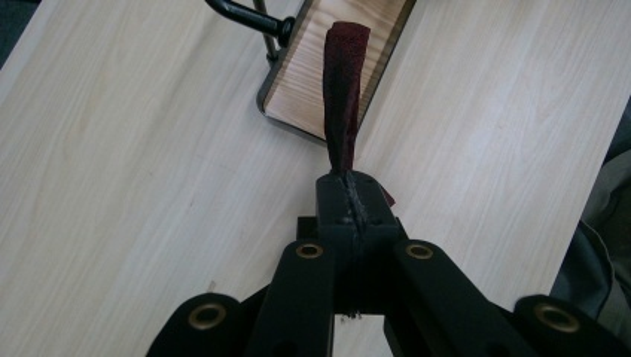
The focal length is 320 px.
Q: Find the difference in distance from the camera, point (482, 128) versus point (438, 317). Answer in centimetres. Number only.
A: 26.0
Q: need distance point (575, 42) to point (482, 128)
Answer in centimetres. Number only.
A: 12.9
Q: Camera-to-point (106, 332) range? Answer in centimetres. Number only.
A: 31.0
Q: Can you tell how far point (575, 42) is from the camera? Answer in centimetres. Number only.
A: 31.9
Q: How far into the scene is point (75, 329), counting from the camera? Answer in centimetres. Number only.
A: 31.2
